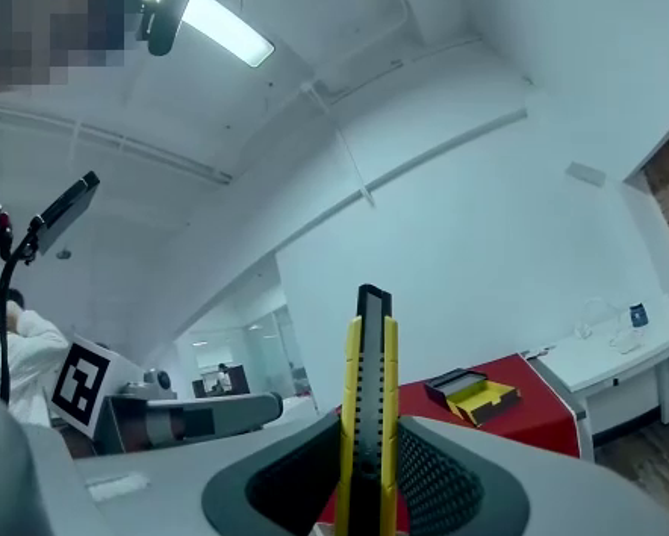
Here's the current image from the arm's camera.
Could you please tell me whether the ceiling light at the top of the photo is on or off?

It is on

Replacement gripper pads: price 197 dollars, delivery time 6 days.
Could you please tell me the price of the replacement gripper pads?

197 dollars

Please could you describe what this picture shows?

A gripper holds a yellow and black object resembling a utility knife in a white-walled room, with an open box on a red surface behind it and people in the background.

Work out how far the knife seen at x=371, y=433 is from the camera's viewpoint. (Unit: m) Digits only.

0.09

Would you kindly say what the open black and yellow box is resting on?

The open black and yellow box is on a red surface.

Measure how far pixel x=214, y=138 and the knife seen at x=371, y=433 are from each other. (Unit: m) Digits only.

3.01

